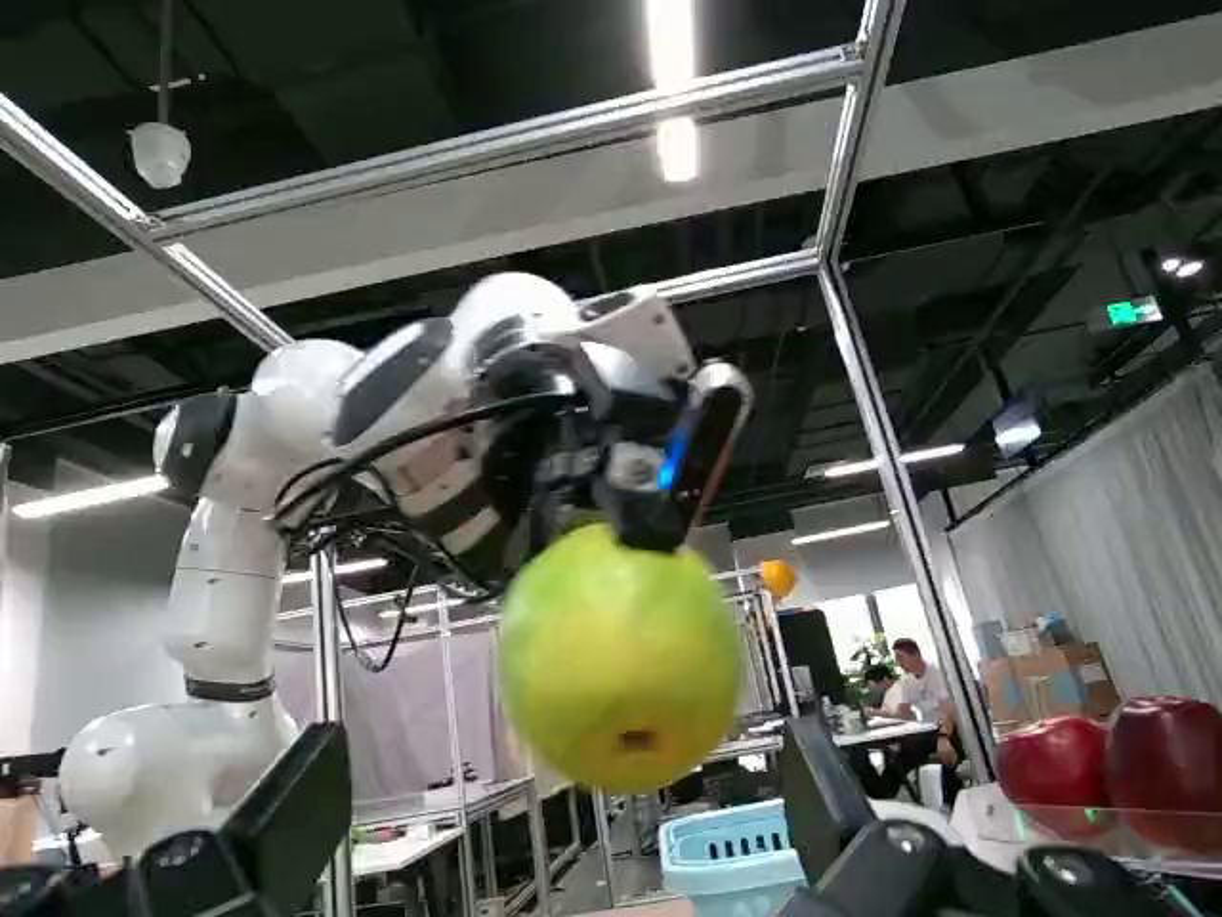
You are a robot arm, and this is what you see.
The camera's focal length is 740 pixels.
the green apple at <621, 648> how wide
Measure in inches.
3.1 in.
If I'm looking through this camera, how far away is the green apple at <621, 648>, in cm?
22.5 cm.
